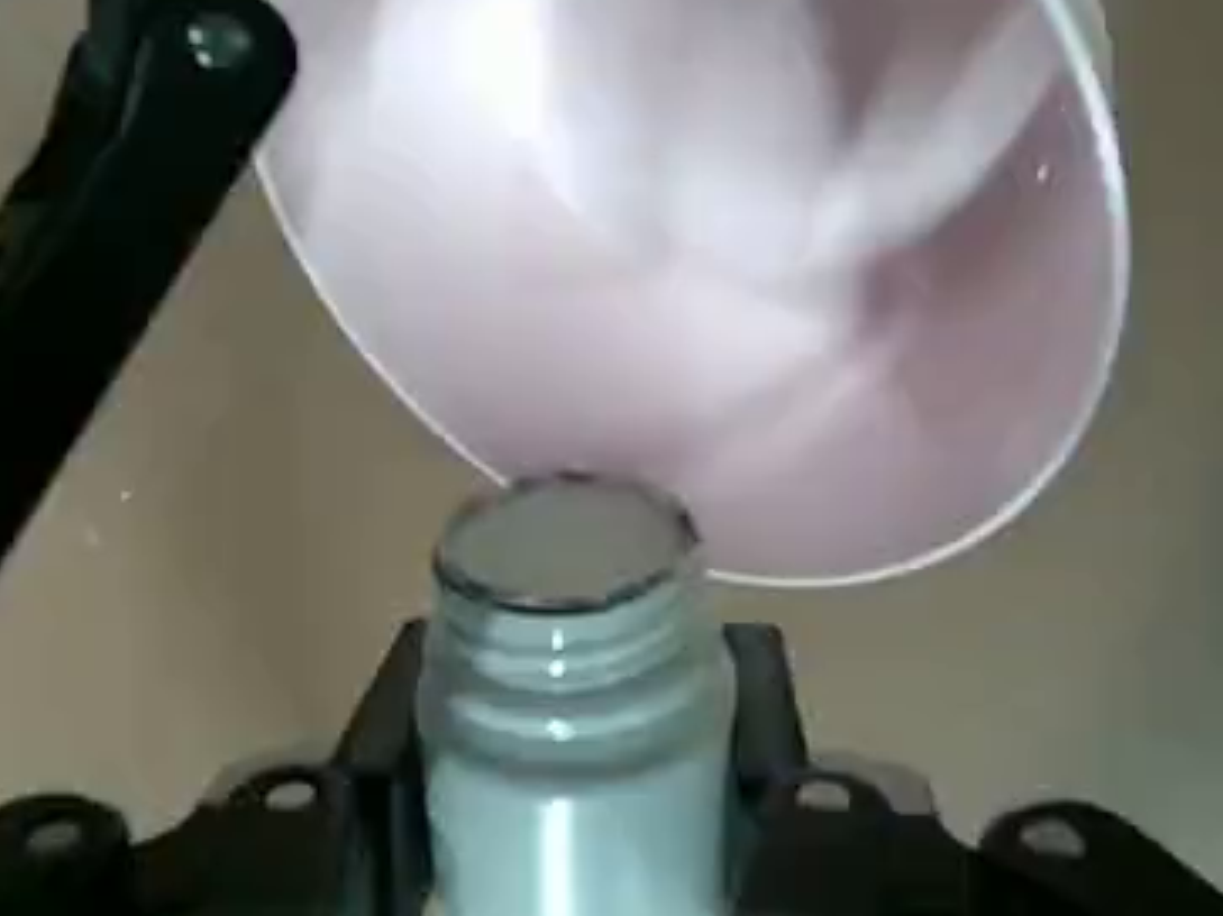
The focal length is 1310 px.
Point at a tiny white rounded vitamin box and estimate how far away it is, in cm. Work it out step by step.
Location: (564, 739)
Endpoints: (426, 766), (729, 766)
Apparent span = 729 - 426 = 303 px
Actual span ≈ 2.9 cm
Depth = focal length · actual span / apparent span = 1310 · 2.9 / 303 = 12.5 cm
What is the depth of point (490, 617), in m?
0.121
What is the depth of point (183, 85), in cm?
11.3
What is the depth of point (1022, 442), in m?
0.157
